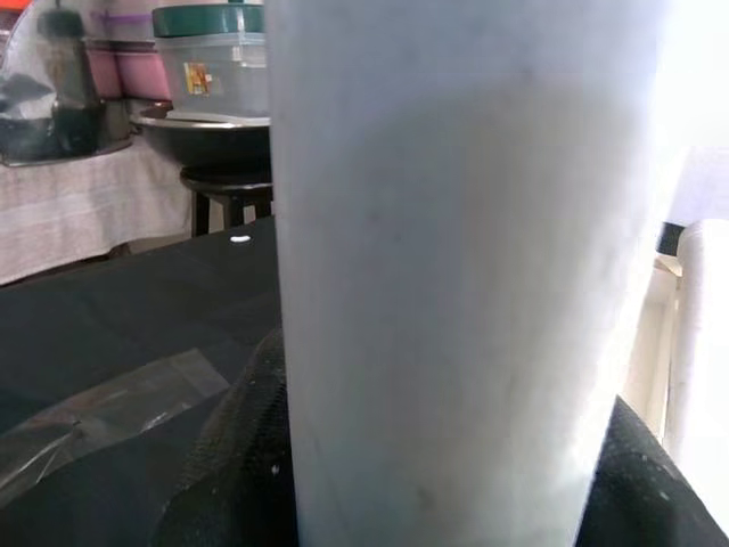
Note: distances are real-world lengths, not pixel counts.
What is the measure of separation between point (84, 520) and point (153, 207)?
700 millimetres

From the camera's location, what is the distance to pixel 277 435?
0.204 ft

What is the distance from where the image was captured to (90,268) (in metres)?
0.464

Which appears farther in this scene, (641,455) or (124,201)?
(124,201)

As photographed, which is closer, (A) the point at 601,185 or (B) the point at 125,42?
(A) the point at 601,185

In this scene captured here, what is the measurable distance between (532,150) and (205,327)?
0.368m

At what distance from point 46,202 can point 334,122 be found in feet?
2.605

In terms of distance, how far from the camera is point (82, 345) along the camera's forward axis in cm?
35.1

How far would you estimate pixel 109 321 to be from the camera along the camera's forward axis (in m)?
0.381

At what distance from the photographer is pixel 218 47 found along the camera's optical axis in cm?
73.9

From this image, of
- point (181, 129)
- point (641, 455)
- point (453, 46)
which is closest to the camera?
point (453, 46)

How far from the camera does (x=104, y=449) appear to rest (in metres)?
0.267

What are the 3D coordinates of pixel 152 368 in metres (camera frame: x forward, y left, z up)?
(0.330, 0.156, -0.069)

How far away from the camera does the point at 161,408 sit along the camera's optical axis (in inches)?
11.66

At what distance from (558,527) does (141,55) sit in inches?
34.88

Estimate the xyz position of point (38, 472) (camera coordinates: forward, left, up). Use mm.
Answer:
(250, 181, -109)

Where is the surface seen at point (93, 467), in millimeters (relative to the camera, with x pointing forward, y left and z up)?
(255, 153, -108)

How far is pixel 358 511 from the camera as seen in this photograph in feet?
0.193

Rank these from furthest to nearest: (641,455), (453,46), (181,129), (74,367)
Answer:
1. (181,129)
2. (74,367)
3. (641,455)
4. (453,46)

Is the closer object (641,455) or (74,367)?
(641,455)

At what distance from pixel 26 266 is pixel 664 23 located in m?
0.818

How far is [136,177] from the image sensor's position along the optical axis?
79.5 centimetres

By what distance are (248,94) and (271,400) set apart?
0.808 metres
